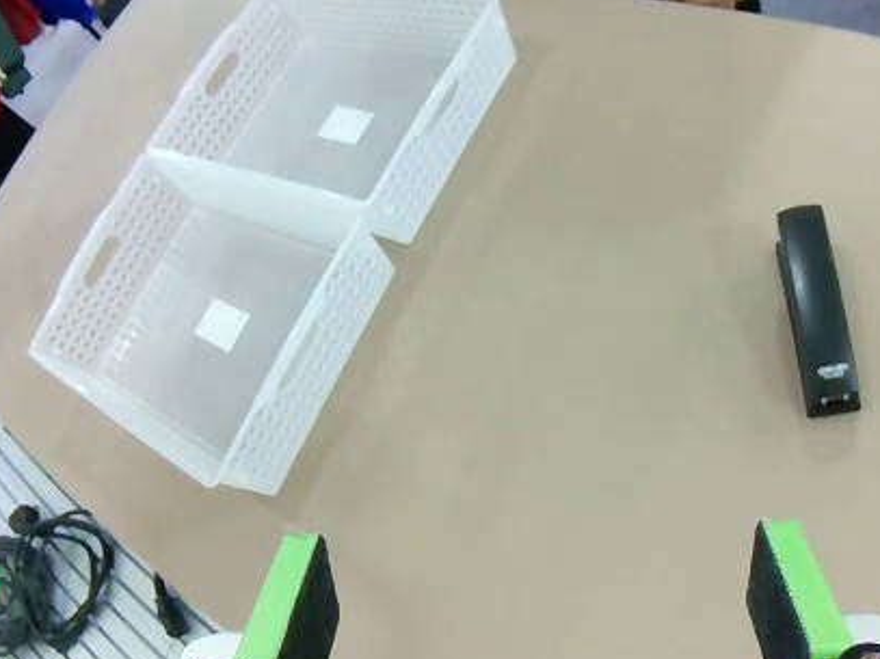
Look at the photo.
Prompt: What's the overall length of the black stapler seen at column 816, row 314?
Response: 12.2 cm

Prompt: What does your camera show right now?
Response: My camera shows a tan table holding two empty-looking white perforated baskets and a black stapler, with my gripper's two fingers open at the bottom.

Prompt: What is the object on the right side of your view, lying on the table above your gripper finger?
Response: It is a black stapler.

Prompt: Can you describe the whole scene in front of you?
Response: I see a tan tabletop with two white plastic baskets placed end to end on the left and a black stapler on the right. My green and black gripper fingers show at the bottom of the view. Beyond the table's edge at the lower left, there are coiled dark cables on a ridged pale surface.

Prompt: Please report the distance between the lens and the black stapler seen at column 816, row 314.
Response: 42.0 cm

